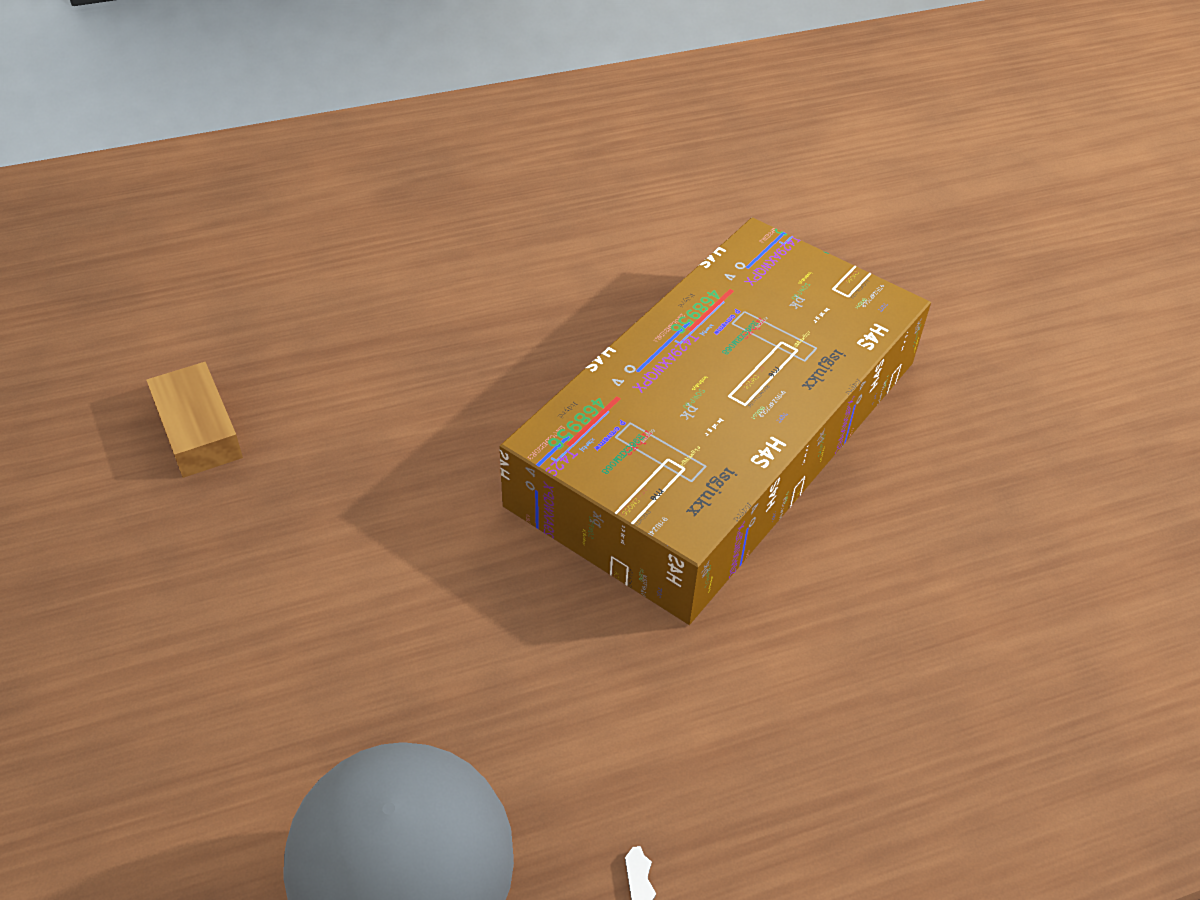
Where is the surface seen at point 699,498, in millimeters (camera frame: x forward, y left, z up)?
(454, -36, -18)

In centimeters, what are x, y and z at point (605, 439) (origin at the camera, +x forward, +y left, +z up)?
(47.2, -0.2, 0.4)

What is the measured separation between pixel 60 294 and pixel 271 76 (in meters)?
1.740

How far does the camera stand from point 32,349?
548 millimetres

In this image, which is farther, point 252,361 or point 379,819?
point 252,361

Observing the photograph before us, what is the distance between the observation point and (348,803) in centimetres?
34.5

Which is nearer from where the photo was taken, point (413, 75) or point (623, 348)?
point (623, 348)

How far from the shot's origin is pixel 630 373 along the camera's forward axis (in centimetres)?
49.5

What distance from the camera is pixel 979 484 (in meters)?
0.512

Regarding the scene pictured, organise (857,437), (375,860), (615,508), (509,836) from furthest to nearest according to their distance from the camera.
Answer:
(857,437) → (615,508) → (509,836) → (375,860)

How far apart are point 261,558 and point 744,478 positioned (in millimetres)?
186

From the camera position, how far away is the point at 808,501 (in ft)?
1.652

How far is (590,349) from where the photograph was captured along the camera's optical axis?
558 mm

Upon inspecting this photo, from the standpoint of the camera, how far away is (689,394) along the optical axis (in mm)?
488

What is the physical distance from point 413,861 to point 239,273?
337 millimetres

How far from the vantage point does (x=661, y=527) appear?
0.445 metres

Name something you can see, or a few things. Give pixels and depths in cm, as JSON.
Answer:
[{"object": "box", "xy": [711, 415], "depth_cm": 48.1}]

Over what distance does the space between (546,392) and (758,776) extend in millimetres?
194
